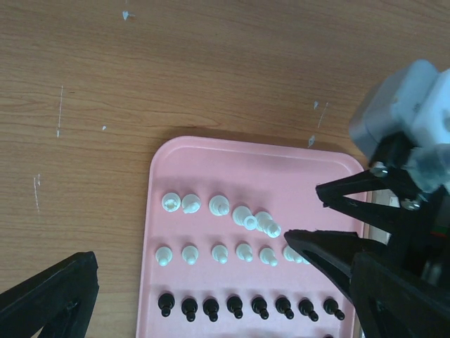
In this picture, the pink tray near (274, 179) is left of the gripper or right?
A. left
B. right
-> B
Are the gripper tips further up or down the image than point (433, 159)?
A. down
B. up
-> A
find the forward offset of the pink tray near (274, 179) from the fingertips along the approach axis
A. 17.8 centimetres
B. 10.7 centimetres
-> A
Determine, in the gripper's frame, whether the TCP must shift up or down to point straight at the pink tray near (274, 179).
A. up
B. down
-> B
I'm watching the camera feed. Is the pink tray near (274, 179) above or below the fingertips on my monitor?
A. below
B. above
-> B
